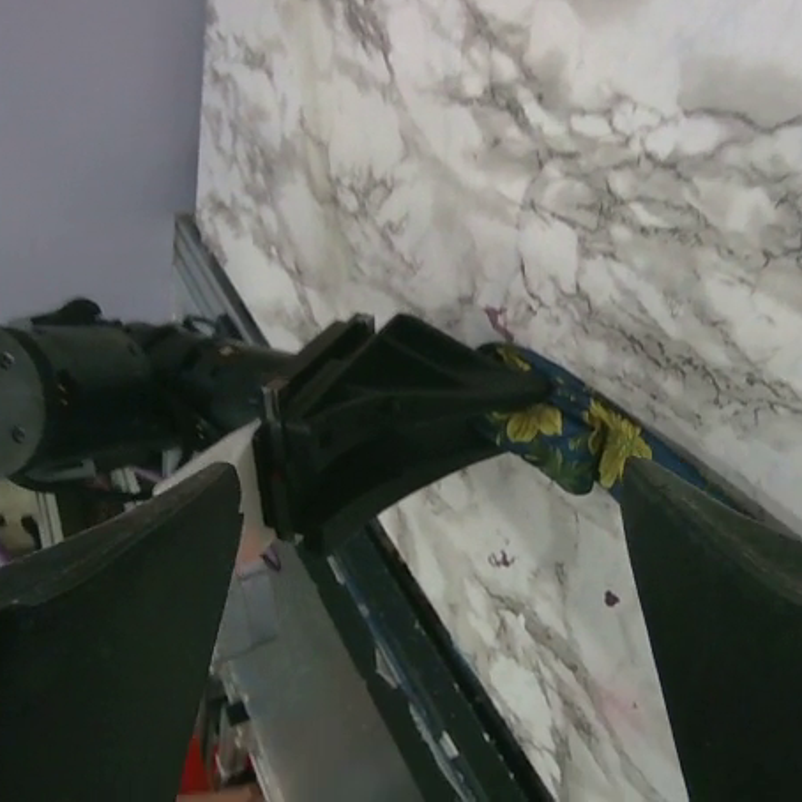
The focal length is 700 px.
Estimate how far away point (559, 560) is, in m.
0.349
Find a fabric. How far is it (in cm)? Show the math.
Pixel: (578, 438)
Opposite edges: (563, 486), (615, 407)
Apparent size = √((615 − 563)² + (486 − 407)²) = 95 px
Actual size ≈ 4.2 cm
Depth = focal length × actual size ÷ apparent size = 700 × 4.2 ÷ 95 = 30.9 cm
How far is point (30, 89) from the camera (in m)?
0.686
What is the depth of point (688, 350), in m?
0.268
